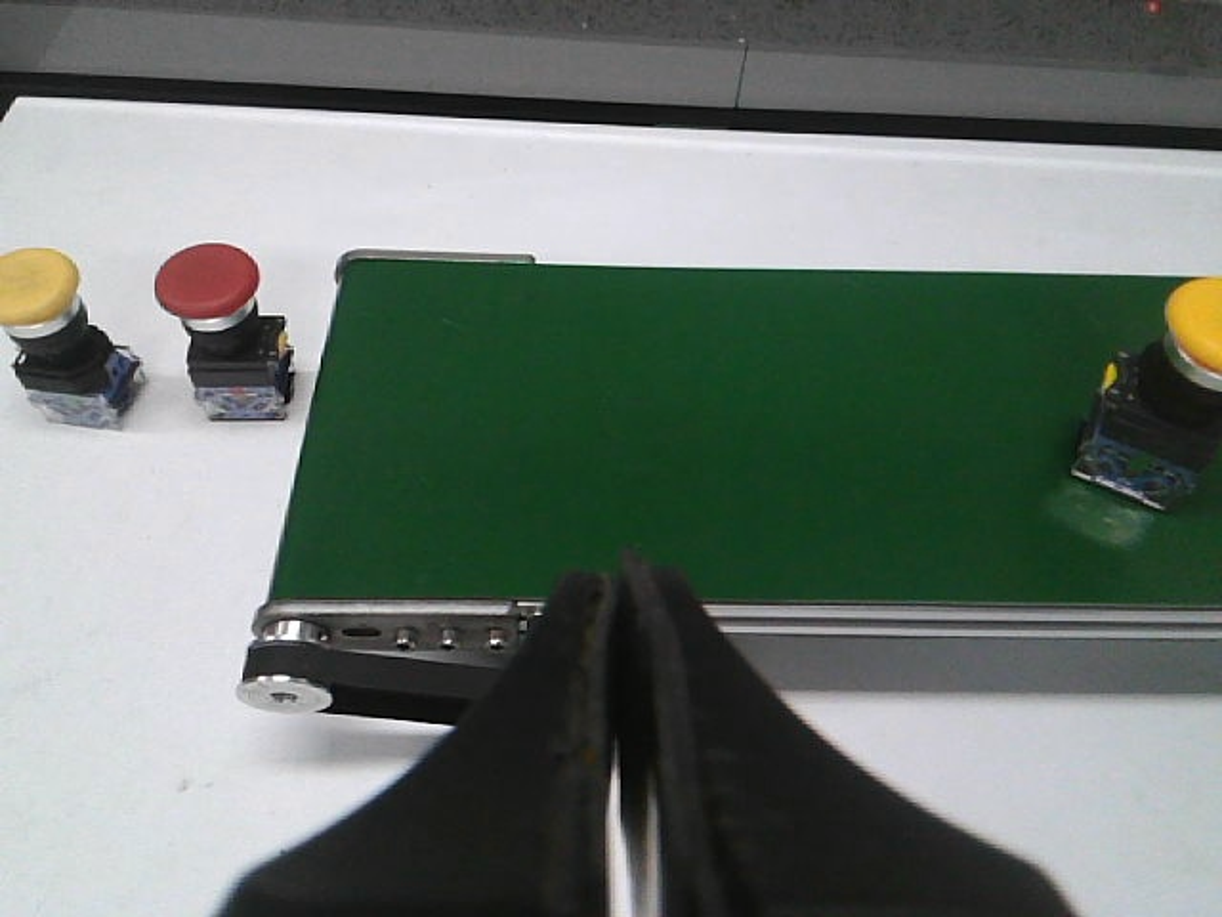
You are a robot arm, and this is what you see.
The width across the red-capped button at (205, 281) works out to 3.8 cm.
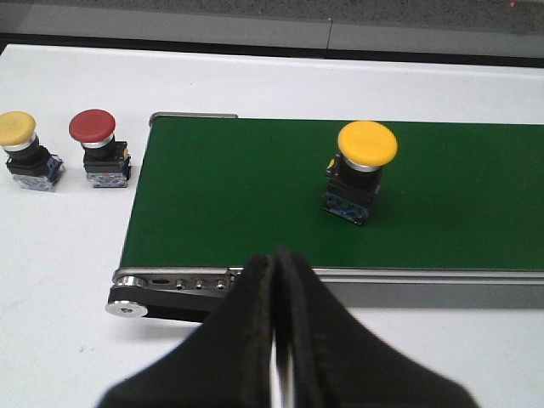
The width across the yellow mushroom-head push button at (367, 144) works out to 3.5 cm.
